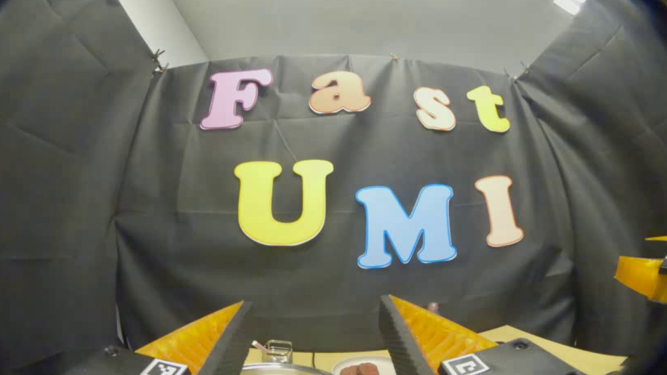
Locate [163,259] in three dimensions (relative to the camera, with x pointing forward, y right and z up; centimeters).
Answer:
(78.6, -62.1, -30.6)

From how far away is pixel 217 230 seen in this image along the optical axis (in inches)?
33.34

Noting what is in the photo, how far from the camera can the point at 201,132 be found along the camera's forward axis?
99.0 cm

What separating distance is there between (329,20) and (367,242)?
100.60 inches

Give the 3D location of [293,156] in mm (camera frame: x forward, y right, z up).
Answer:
(981, -153, 135)

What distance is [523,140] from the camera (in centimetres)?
101.9

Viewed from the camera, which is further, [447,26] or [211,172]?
[447,26]

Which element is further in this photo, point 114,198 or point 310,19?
point 310,19

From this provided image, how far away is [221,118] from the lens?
1027 millimetres

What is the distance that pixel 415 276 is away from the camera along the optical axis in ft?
2.738

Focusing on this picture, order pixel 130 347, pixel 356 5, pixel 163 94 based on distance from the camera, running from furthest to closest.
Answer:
pixel 356 5 → pixel 163 94 → pixel 130 347

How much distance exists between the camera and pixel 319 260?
0.846 metres

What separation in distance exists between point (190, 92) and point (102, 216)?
782 millimetres

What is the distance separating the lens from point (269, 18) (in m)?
2.195

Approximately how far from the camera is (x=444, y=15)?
74.66 inches

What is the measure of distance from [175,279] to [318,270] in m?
0.529

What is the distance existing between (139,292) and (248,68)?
1.287 metres

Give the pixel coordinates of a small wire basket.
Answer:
(278, 350)
